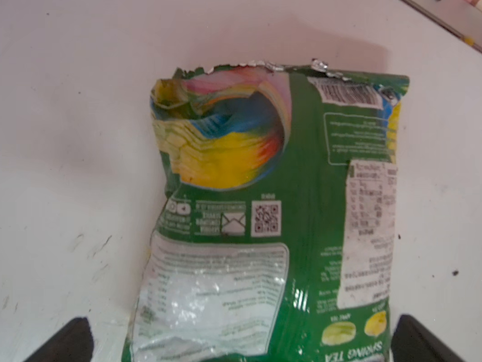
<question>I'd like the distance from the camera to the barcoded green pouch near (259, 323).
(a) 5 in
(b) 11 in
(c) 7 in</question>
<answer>(a) 5 in</answer>
